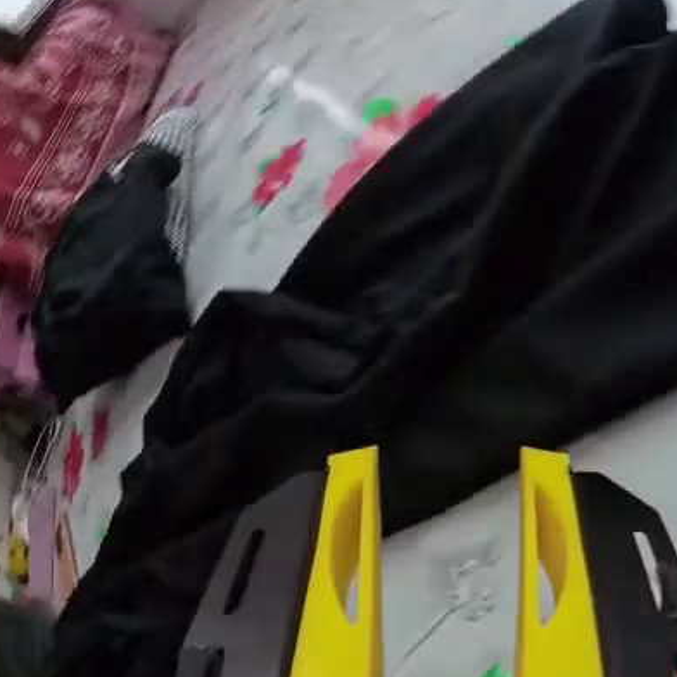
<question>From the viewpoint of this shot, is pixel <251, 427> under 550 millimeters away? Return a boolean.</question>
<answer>true</answer>
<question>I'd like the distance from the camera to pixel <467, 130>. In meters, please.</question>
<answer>~0.289 meters</answer>
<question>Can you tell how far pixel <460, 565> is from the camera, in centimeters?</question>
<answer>~21.3 centimeters</answer>
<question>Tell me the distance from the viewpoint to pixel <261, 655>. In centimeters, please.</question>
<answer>~6.4 centimeters</answer>
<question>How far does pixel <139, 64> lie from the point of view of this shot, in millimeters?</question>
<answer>~1223 millimeters</answer>
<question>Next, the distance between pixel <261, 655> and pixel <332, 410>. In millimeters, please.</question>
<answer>~215 millimeters</answer>
